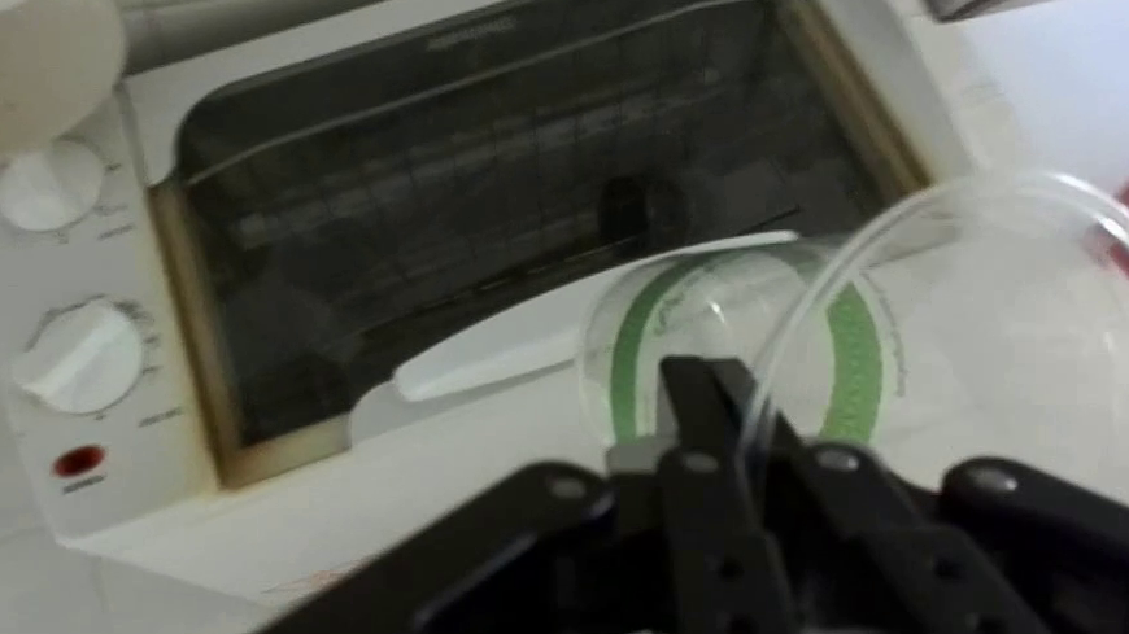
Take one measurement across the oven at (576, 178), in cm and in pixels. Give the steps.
Physical size: about 35.8 cm
Edges: (12, 423), (908, 36)
Apparent size = sqrt((908 - 12)^2 + (423 - 36)^2) = 976 px
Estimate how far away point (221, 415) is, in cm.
33.2
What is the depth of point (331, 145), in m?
0.399
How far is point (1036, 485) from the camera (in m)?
0.119
